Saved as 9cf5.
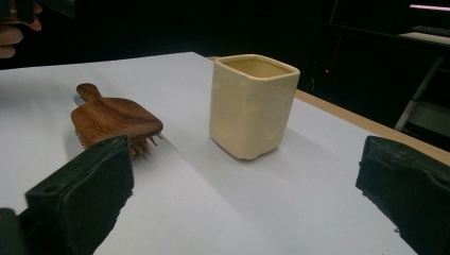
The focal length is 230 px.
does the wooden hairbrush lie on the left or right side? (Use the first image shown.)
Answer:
Left
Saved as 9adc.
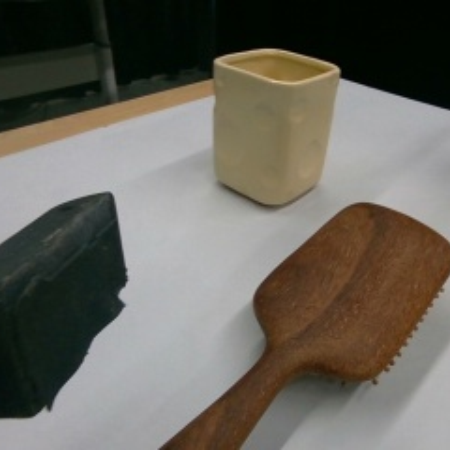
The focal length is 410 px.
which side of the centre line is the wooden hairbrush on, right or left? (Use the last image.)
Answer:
Right
